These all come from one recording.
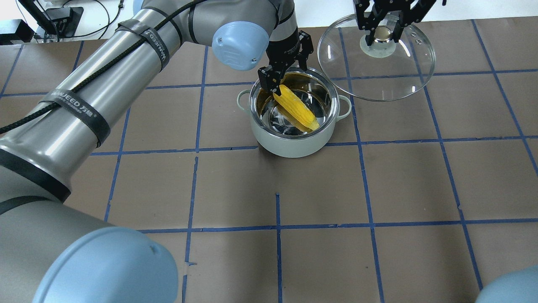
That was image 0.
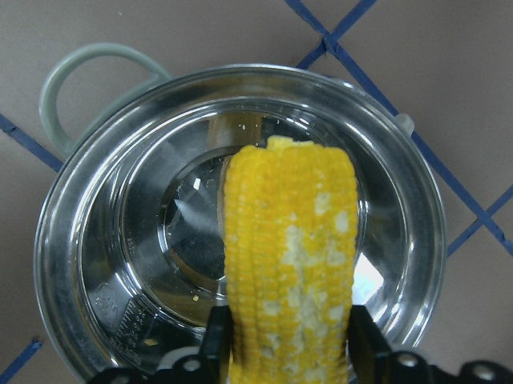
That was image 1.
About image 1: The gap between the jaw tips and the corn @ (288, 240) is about 5 cm.
